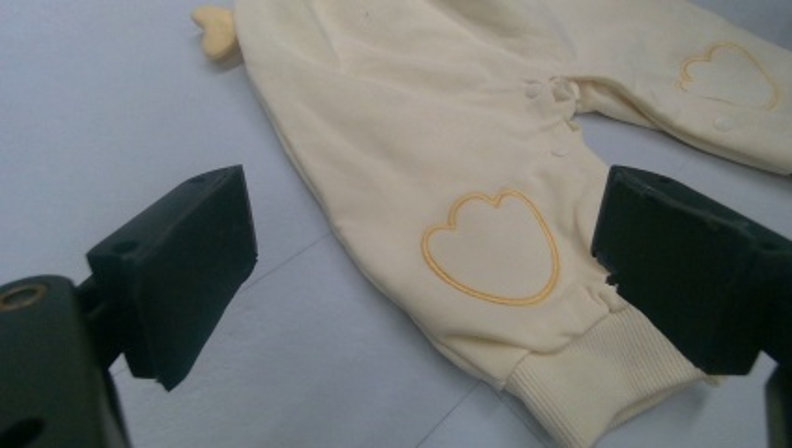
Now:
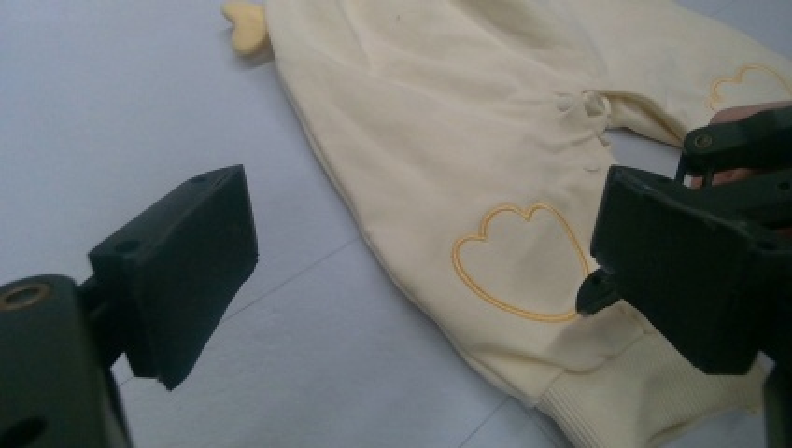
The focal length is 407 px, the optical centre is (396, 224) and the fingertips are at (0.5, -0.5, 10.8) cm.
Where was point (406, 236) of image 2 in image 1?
[375, 228]
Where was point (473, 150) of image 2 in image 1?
[442, 141]
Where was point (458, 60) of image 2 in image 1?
[428, 53]
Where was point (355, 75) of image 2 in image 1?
[324, 73]
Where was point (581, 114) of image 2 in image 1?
[549, 100]
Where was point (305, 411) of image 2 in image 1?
[280, 404]
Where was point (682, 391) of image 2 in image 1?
[647, 365]
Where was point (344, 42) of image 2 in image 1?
[313, 41]
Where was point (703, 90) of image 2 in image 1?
[673, 71]
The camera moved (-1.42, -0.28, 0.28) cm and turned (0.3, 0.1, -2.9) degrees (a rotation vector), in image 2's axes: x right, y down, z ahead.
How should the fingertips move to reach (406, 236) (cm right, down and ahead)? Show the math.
Same point in image 1: (375, 228)
Lens distortion: small
With the camera's turn undone = (375, 228) rotated by (-0.3, -0.1, 2.9) degrees = (374, 229)
Disparity in x = 374 - 406 = -32 px
Pixels from centre = 374 - 396 = -22 px
Depth = (focal length * move right - pixels from centre * move ahead) / disparity = (407 * (-1.42) - (-22) * 0.28) / (-32) = (-577.94 - (-6.16)) / (-32) = -571.78 / (-32) = 17.9 cm
Right of the camera = (x - centre x) * depth / focal length = (406 - 396) * 17.9 / 407 = 0.4 cm
Down from the camera = (y - centre y) * depth / focal length = (236 - 224) * 17.9 / 407 = 0.5 cm
Offset = (right, down, depth) - fingertips = (0.4, 0.5, 17.9) - (0.5, -0.5, 10.8) = (-0.1, 1.0, 7.1) cm
Would closing now pinch that exact spot? no
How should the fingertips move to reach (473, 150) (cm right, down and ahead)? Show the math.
Same point in image 1: (442, 141)
Lens distortion: small
With the camera's turn undone = (442, 141) rotated by (-0.3, -0.1, 2.9) degrees = (445, 146)
Disparity in x = 445 - 473 = -28 px
Pixels from centre = 445 - 396 = 49 px
Depth = (focal length * move right - pixels from centre * move ahead) / disparity = (407 * (-1.42) - 49 * 0.28) / (-28) = (-577.94 - 13.72) / (-28) = -591.66 / (-28) = 21.1 cm
Right of the camera = (x - centre x) * depth / focal length = (473 - 396) * 21.1 / 407 = 4.0 cm
Down from the camera = (y - centre y) * depth / focal length = (150 - 224) * 21.1 / 407 = -3.8 cm
Offset = (right, down, depth) - fingertips = (4.0, -3.8, 21.1) - (0.5, -0.5, 10.8) = (3.5, -3.3, 10.3) cm
Would closing now pinch that exact spot? no
